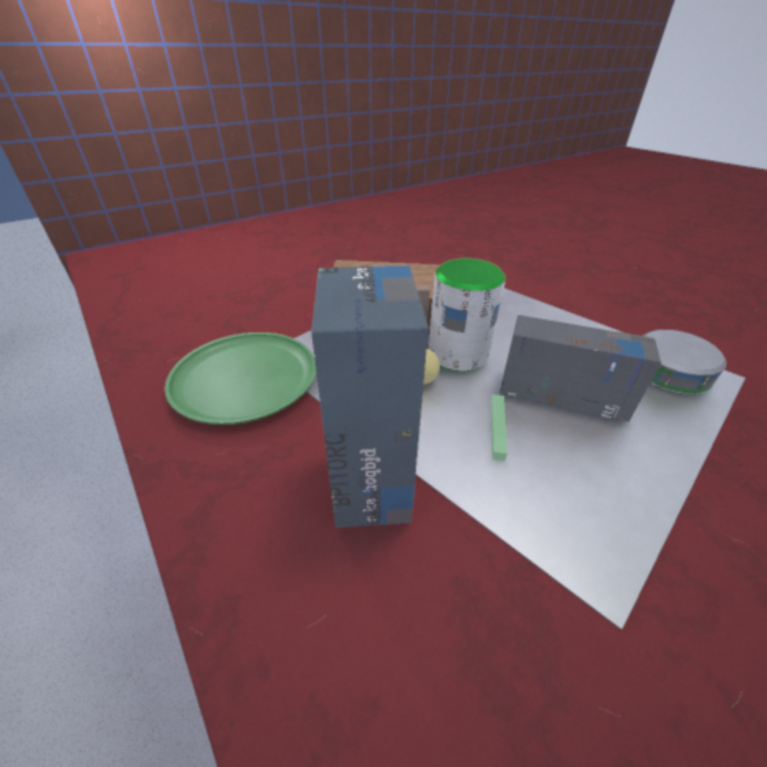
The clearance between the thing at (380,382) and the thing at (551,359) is 137 mm.
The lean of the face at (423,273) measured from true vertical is 90 deg.
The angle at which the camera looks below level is 40 deg.
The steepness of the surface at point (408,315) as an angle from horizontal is 0 deg.
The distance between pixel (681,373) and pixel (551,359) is 152 mm.
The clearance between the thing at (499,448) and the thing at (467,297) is 51 mm.
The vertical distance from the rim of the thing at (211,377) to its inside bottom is 9 mm.
